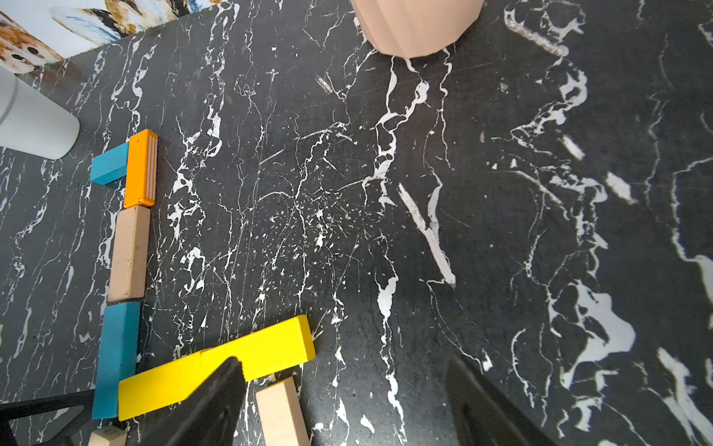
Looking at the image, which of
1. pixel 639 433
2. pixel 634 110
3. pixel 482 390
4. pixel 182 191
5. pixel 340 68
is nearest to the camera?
pixel 482 390

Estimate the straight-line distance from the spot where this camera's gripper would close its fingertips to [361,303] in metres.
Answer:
0.095

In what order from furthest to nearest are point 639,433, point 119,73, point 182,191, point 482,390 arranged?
point 119,73 > point 182,191 > point 639,433 > point 482,390

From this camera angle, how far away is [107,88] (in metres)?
0.368

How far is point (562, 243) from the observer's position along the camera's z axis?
161 mm

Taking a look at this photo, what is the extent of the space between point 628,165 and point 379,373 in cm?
20.8

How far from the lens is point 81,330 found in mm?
266

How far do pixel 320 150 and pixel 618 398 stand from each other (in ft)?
0.825

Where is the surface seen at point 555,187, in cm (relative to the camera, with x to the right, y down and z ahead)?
(14.3, -2.4, 17.0)

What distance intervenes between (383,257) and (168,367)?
19.6 cm

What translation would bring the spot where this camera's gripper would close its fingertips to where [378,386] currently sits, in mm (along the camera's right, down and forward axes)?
(22, 53, 77)

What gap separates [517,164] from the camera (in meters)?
0.181

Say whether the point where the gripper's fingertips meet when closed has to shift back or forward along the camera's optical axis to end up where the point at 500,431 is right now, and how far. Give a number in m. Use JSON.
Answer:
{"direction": "back", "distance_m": 0.031}

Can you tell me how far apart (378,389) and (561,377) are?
0.109m

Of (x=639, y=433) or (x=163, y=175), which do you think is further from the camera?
(x=163, y=175)

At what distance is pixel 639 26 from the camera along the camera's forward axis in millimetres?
179

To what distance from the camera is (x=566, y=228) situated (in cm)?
16.3

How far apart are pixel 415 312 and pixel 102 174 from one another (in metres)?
0.378

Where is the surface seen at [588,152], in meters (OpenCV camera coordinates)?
(0.165, -0.046, 0.169)

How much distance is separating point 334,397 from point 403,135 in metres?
0.197

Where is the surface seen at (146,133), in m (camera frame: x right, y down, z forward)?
(-0.232, -0.100, 0.289)

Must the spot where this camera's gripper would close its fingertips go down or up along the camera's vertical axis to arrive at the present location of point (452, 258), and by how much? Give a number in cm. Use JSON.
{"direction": "up", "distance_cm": 2.9}

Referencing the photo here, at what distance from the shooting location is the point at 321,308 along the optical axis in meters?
0.197

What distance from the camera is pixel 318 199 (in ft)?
0.725

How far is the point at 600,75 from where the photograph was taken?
17.9 centimetres

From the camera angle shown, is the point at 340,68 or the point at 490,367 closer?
the point at 490,367

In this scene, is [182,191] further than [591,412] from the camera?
Yes
